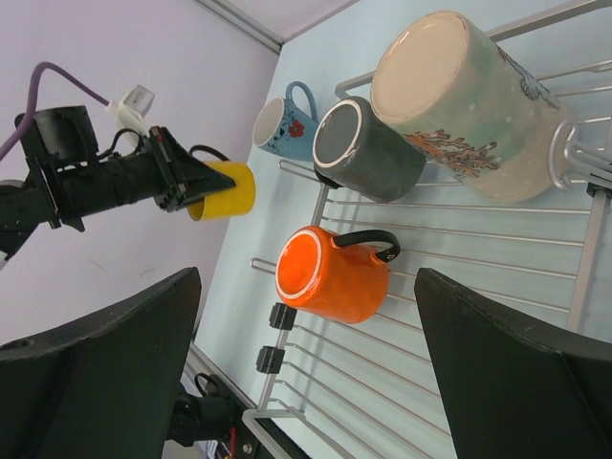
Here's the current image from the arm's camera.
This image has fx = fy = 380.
1. Applying a synthetic depth-of-field filter focused right near the lens, which would lose less detail, the dark grey cup located at (360, 153) or the yellow mug located at (234, 201)?
The dark grey cup.
2. If the robot visits the yellow mug located at (234, 201) first and then the orange mug located at (332, 276), which way does it travel between them, right or left?
Right.
